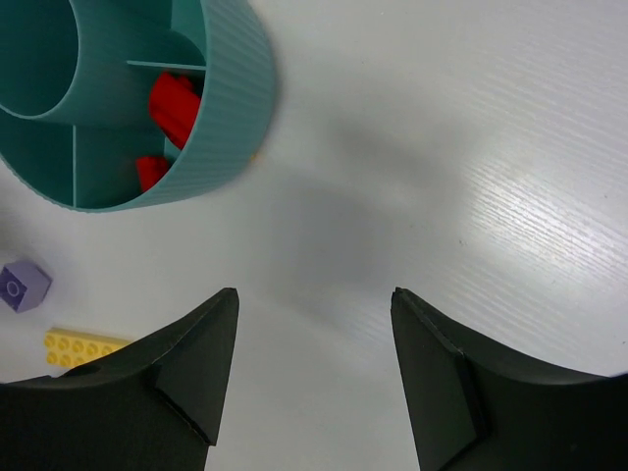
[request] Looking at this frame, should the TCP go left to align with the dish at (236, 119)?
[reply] Yes
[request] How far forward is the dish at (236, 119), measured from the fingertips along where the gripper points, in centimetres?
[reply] 9.7 cm
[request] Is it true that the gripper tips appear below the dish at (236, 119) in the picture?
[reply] Yes
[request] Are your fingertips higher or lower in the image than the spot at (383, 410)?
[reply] Higher
